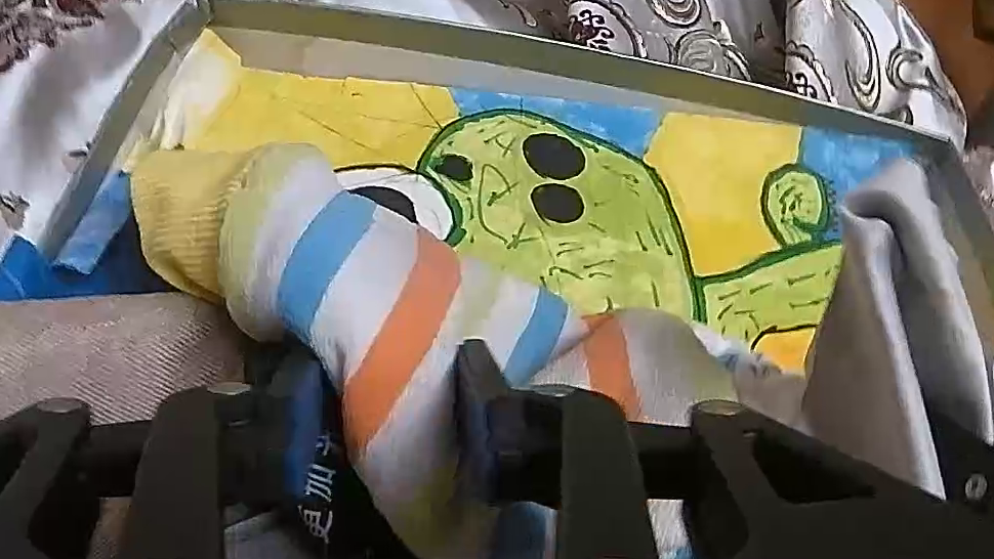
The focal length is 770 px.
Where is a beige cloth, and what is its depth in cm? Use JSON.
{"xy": [32, 348], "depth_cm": 16.3}
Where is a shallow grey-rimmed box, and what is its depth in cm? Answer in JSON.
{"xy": [486, 47], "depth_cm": 30.4}
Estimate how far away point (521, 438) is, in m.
0.101
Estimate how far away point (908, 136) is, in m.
0.294
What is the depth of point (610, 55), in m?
0.300
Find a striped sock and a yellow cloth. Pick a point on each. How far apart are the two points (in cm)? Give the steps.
Striped sock: at (381, 291), depth ≈ 14.4 cm
Yellow cloth: at (180, 210), depth ≈ 18.6 cm
Gap in the image plane ≈ 5.2 cm
Depth gap = 18.6 − 14.4 = 4.2 cm
Distance = √(gap in the image plane² + depth gap²) = √(5.2² + 4.2²) = 6.7 cm
